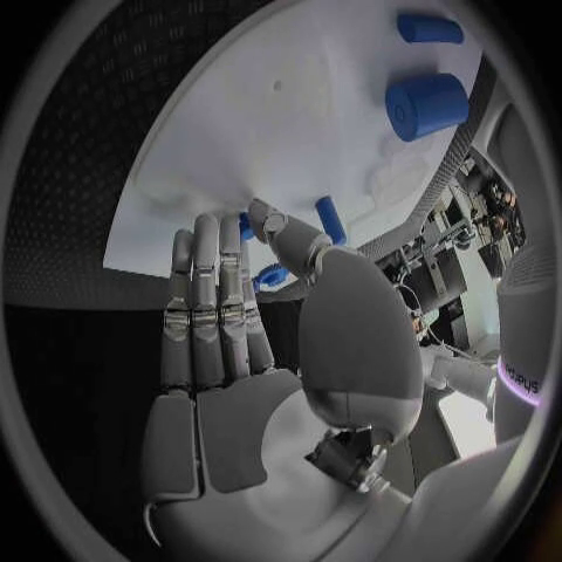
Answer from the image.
Q: If I'm looking through this camera, how far away is the point at (269, 190)?
A: Looks like 0.116 m.
Q: I'm wondering how far the point at (269, 190) is from the point at (240, 125).
A: Approximately 0.052 m.
Q: Need depth of the point at (240, 125) from the camera.
A: Around 0.067 m.
Q: Would you say the point at (138, 262) is behind the point at (376, 203), depth-wise, from the camera's view?
A: No.
Q: Which is closer to the camera if you compare the point at (142, 275) and the point at (280, 199)?
A: The closer one is the point at (280, 199).
